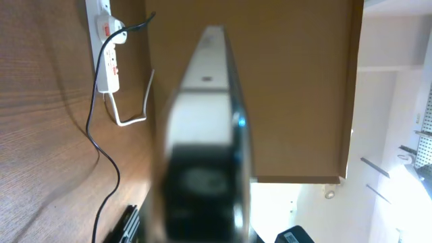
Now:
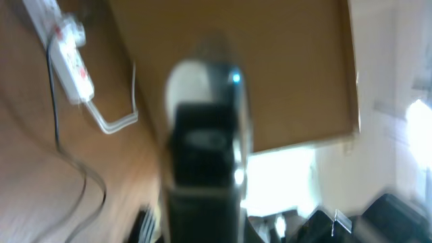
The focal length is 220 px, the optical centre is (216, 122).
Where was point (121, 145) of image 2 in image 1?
[127, 140]
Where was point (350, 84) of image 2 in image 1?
[344, 132]
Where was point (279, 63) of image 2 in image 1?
[284, 99]
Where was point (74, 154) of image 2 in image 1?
[91, 140]
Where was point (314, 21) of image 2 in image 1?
[324, 70]
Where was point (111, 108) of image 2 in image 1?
[127, 105]
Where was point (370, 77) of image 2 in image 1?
[364, 129]
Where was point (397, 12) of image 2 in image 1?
[398, 76]
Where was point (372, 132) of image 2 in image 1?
[356, 182]
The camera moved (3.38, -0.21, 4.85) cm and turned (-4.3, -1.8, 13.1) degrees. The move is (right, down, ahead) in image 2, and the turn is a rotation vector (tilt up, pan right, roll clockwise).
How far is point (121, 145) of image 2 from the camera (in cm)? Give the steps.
Match in image 1: (127, 140)
Lens distortion: small
With the camera's turn undone = (127, 140) rotated by (4.3, 1.8, -13.1) degrees = (140, 142)
Parallax in x = 140 - 121 = 19 px
Pixels from centre = 140 - 216 = -76 px
Depth = (focal length · move right - pixels from centre · move ahead) / parallax = (220 · 3.38 - (-76) · 4.85) / 19 = (743.6 - (-368.6)) / 19 = 1112.2 / 19 = 58.5 cm
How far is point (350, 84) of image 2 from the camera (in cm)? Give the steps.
Match in image 1: (344, 132)
Lens distortion: small
With the camera's turn undone = (344, 132) rotated by (4.3, 1.8, -13.1) degrees = (351, 85)
Parallax in x = 351 - 350 = 1 px, too small to triangulate
Depth by eye ≈ 85.9 cm
